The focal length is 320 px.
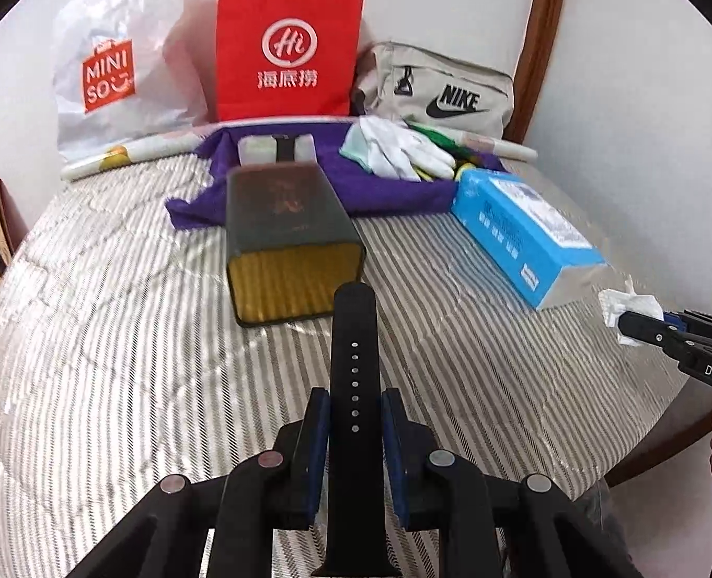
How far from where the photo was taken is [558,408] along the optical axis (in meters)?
0.19

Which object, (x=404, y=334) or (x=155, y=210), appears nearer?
(x=404, y=334)

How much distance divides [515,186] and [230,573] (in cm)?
36.6

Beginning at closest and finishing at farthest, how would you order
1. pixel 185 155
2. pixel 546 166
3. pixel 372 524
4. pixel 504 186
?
pixel 372 524 < pixel 504 186 < pixel 185 155 < pixel 546 166

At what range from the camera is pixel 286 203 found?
0.20 metres

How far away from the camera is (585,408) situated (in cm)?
19.0

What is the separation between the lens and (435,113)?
51.0 centimetres

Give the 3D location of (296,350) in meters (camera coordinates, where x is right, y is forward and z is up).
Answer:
(-0.037, 0.196, -0.038)

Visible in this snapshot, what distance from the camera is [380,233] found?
0.30 m

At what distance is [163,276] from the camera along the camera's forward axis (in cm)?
22.5

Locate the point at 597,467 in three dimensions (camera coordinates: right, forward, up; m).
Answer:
(0.177, 0.155, -0.124)

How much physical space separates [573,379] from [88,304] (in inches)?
15.65

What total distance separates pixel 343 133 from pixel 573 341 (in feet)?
1.31

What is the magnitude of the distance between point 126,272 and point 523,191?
389 mm

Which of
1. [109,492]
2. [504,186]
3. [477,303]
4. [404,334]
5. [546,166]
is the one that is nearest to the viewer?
[109,492]

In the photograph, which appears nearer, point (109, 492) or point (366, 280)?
point (109, 492)

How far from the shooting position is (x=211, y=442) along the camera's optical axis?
145 mm

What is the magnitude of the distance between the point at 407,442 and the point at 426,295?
0.17m

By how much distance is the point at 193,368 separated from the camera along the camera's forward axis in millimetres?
174

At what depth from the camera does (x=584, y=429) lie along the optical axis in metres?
0.18

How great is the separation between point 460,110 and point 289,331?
21.12 inches

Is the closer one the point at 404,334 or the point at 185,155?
the point at 404,334

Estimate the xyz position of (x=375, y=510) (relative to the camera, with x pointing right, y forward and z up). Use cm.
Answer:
(0.6, 8.4, -7.0)
